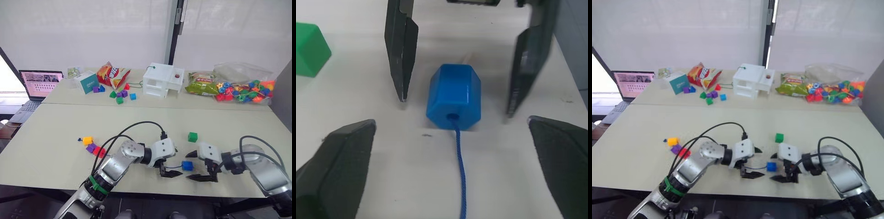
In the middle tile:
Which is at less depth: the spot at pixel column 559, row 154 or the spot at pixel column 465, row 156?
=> The spot at pixel column 559, row 154, I think.
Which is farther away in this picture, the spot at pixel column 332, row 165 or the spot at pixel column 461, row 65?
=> That would be the spot at pixel column 461, row 65.
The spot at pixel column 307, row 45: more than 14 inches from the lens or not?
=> no
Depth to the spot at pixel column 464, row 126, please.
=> About 5.3 inches from the camera.
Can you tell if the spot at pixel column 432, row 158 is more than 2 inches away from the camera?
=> yes
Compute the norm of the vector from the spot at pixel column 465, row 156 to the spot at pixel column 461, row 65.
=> The distance is about 2.1 inches.
